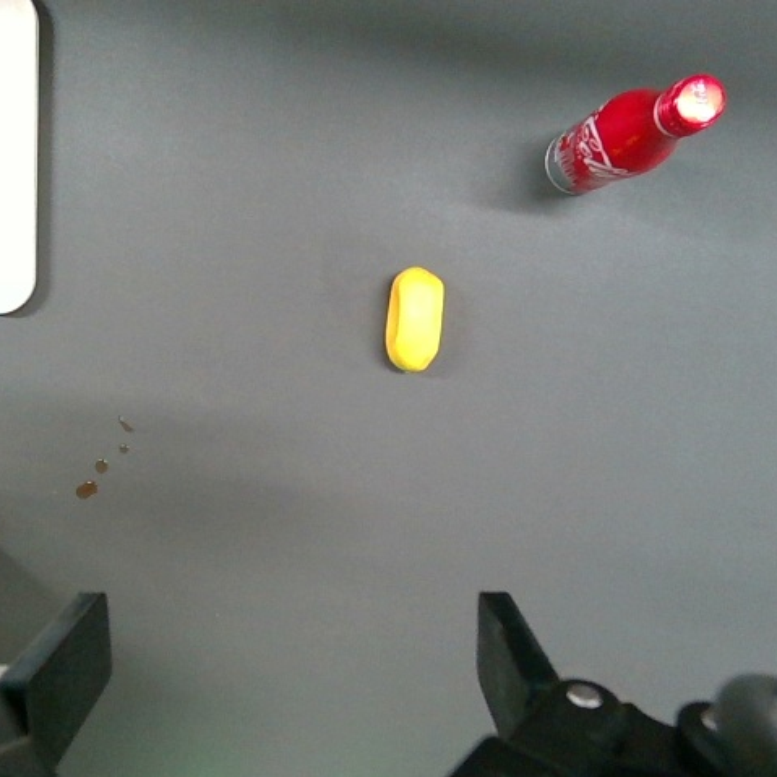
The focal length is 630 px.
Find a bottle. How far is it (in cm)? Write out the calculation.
Pixel: (633, 133)
Edge pixels: (614, 99), (657, 164)
Apparent size = sqrt((657 - 614)^2 + (164 - 99)^2) = 78 px
True size ≈ 4.9 cm
Depth = focal length * true size / apparent size = 630 * 4.9 / 78 = 39.6 cm
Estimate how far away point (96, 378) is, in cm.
54.8
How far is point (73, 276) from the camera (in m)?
0.531
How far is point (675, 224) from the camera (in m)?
0.504
